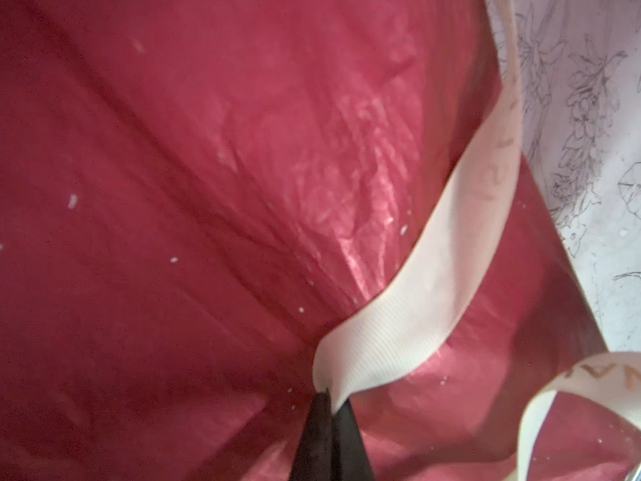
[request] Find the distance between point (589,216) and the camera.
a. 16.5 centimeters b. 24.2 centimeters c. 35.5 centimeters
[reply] a
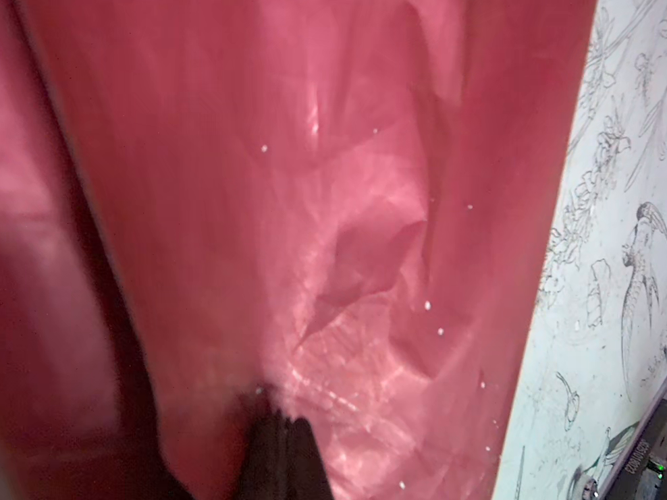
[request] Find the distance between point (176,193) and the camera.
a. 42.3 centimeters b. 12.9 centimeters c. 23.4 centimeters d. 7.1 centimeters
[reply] d
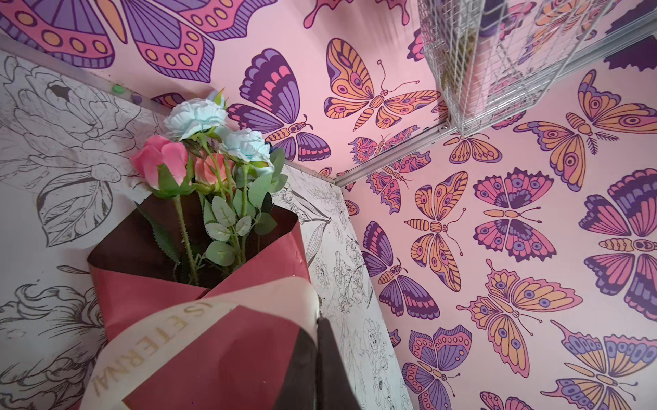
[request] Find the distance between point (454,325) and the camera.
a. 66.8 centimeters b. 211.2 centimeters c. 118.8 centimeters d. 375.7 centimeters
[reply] a
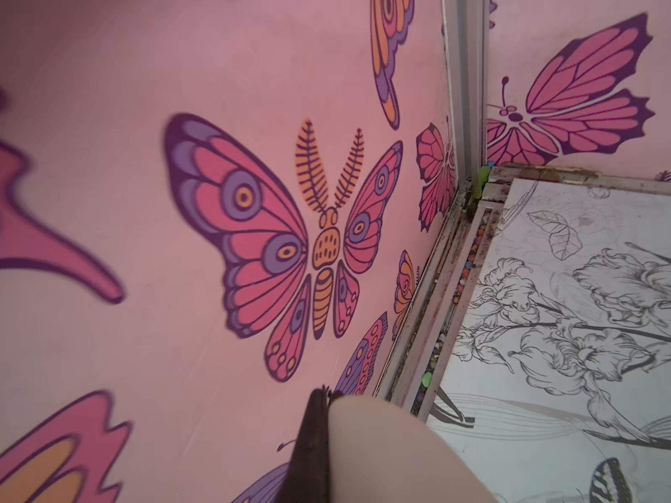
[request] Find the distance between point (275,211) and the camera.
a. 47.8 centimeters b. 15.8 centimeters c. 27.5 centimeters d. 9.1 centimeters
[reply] b
